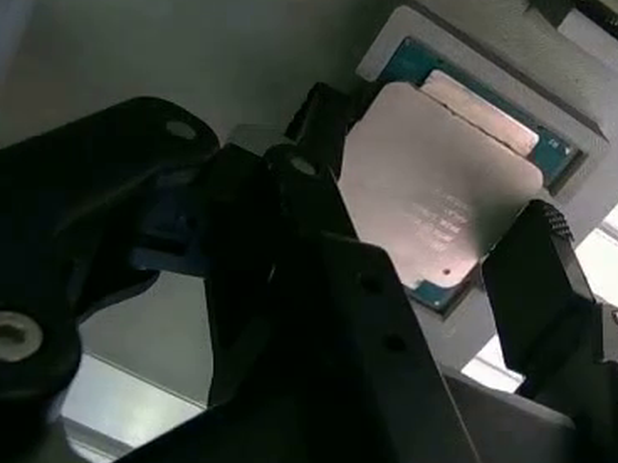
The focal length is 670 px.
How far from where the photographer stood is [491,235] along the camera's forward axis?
5.88 inches

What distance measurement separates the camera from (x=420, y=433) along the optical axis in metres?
0.069

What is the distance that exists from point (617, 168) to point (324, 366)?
10.7 cm

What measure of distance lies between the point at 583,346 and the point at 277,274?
0.055 meters

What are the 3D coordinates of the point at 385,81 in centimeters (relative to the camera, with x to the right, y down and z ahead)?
(1.6, -3.1, 13.8)

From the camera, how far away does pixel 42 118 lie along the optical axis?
16.6 cm

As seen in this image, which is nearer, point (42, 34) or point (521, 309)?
point (521, 309)

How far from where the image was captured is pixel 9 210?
0.082 metres

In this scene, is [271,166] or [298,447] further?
[271,166]

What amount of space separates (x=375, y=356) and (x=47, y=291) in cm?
3.6

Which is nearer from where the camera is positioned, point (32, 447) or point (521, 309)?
point (32, 447)

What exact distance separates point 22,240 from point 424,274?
3.90 inches

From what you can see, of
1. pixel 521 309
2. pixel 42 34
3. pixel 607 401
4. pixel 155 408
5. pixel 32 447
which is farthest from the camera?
pixel 155 408

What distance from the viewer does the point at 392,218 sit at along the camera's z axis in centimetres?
15.0

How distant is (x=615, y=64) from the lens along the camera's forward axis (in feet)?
0.396

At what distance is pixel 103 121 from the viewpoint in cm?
10.5

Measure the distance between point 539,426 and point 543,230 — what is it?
60 millimetres

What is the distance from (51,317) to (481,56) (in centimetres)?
9.9

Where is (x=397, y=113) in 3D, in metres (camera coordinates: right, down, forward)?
(0.019, -0.025, 0.137)

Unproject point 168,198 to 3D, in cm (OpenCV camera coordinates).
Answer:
(-2.2, -0.5, 10.7)

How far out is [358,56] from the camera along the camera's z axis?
0.486 ft

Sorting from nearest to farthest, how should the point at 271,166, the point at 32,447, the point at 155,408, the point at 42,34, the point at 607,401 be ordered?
the point at 32,447, the point at 607,401, the point at 271,166, the point at 42,34, the point at 155,408

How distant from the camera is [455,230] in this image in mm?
150
